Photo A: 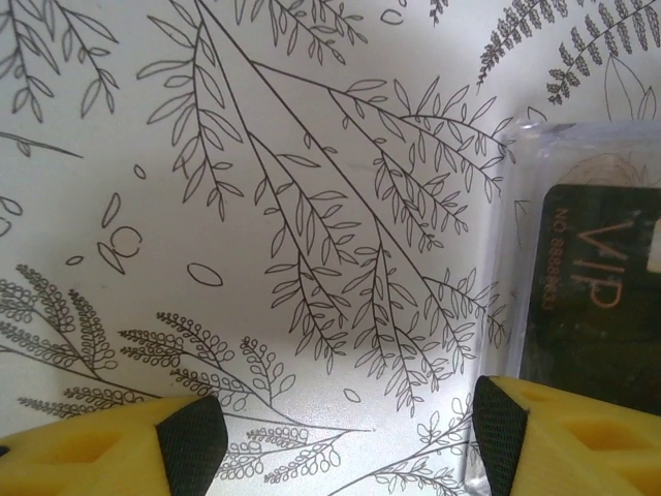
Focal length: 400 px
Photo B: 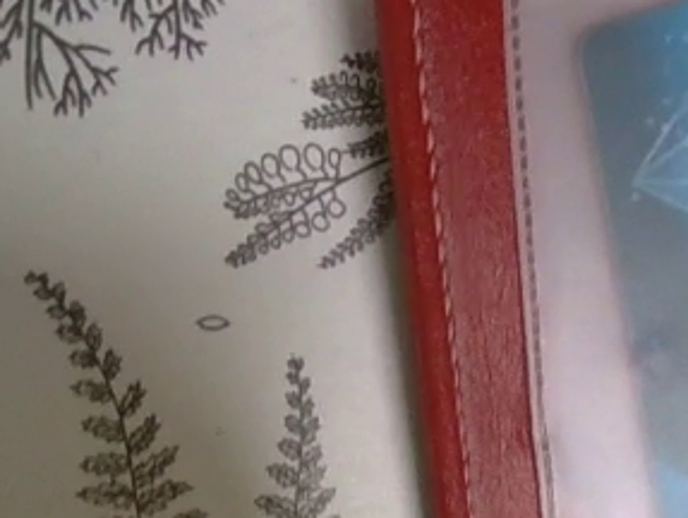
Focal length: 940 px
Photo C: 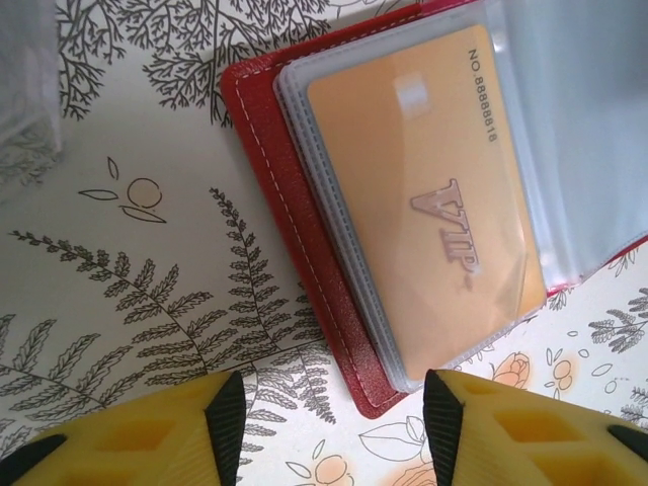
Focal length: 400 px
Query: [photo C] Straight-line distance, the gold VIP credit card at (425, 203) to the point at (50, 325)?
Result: 97 millimetres
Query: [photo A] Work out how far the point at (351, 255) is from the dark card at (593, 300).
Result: The distance is about 54 millimetres.
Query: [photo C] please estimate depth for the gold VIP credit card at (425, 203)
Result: Approximately 106 millimetres.
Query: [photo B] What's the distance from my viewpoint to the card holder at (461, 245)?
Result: I'd say 100 millimetres.
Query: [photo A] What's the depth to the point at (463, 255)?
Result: Roughly 103 millimetres from the viewpoint.
